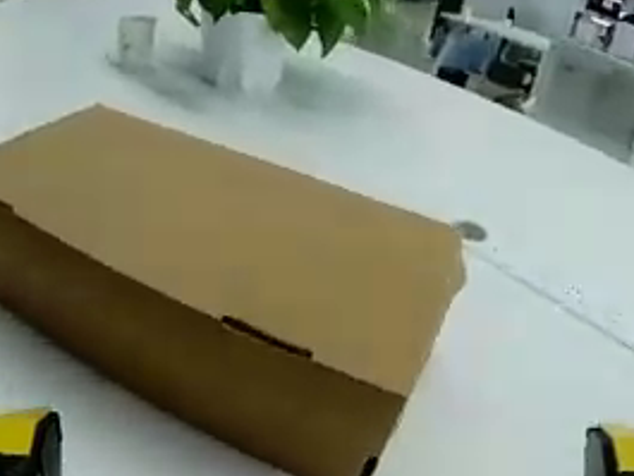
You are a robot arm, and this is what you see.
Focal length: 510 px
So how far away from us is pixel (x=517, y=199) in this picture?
Its depth is about 60.0 centimetres.
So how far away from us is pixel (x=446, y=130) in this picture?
Its depth is about 78.2 centimetres.
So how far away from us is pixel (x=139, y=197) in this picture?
Its depth is about 27.0 centimetres.
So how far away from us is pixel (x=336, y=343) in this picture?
Its depth is about 20.4 centimetres.
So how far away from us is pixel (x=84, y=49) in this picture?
Its depth is about 83.8 centimetres.
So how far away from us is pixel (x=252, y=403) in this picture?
Its depth is about 22.3 centimetres.
